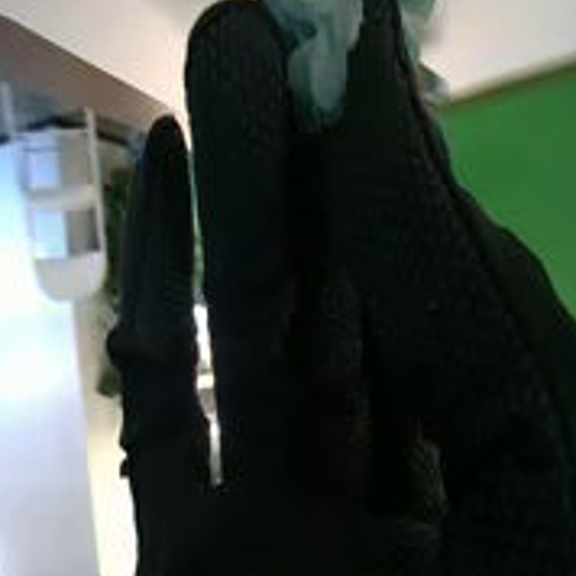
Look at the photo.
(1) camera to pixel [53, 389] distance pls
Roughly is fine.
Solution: The depth is 261 centimeters.
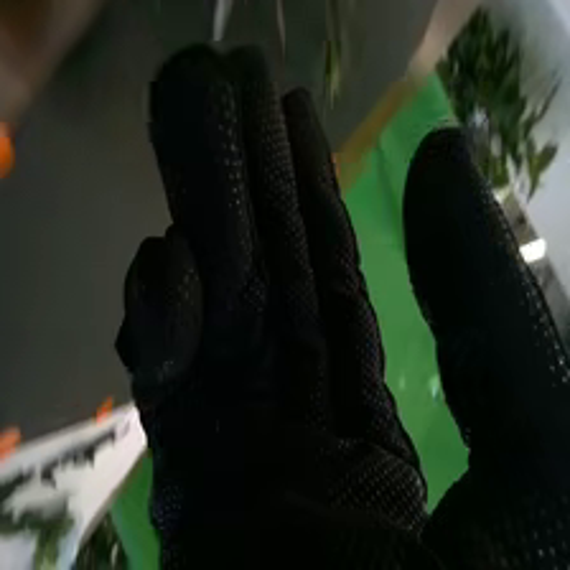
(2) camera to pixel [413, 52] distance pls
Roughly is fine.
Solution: The depth is 38 centimeters.
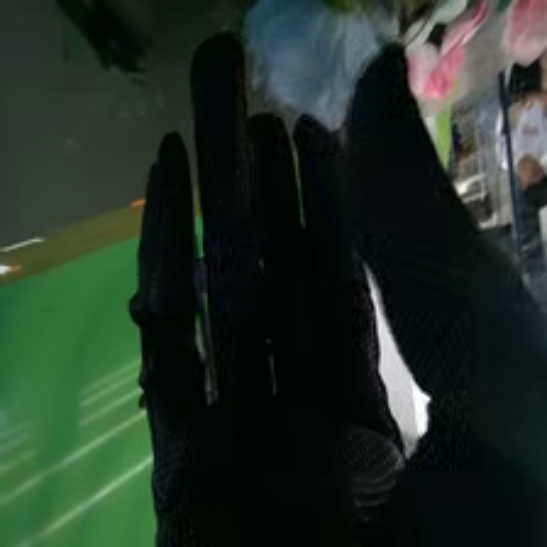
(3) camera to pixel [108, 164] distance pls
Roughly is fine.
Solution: The depth is 19 centimeters.
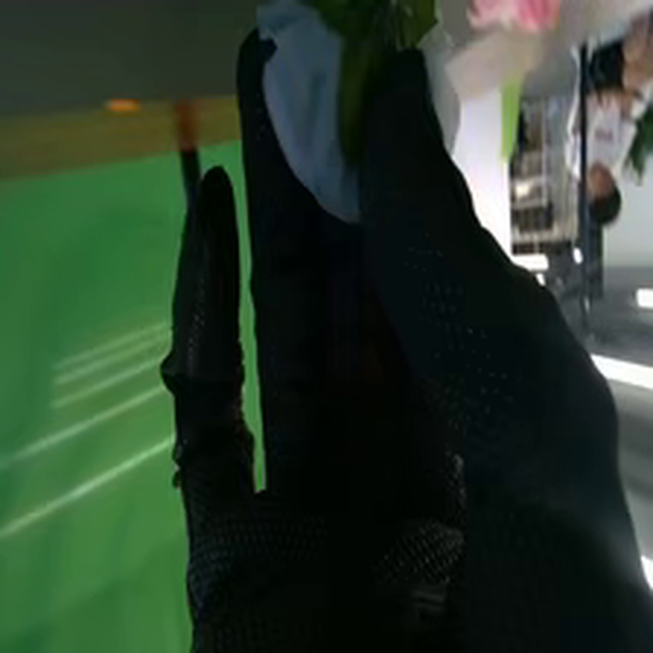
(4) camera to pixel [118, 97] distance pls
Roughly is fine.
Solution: The depth is 22 centimeters.
